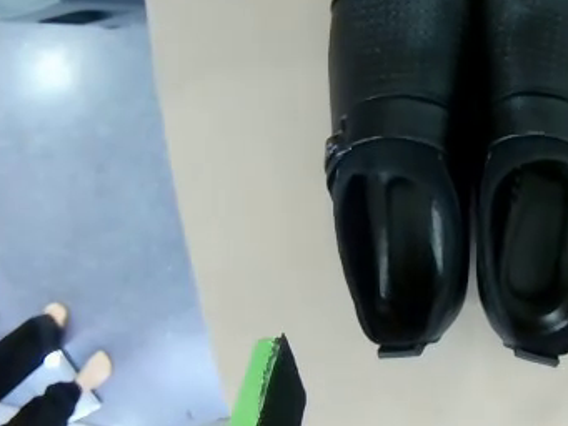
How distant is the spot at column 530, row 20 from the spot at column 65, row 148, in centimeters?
roughly 154.2 centimeters

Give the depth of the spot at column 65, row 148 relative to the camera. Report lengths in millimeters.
roughly 1624 millimeters

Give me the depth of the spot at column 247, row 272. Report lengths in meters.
roughly 0.441 meters

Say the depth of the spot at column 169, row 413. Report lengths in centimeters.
roughly 181.0 centimeters

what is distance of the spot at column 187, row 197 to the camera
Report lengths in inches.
roughly 17.3 inches

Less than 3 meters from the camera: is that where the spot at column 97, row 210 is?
yep

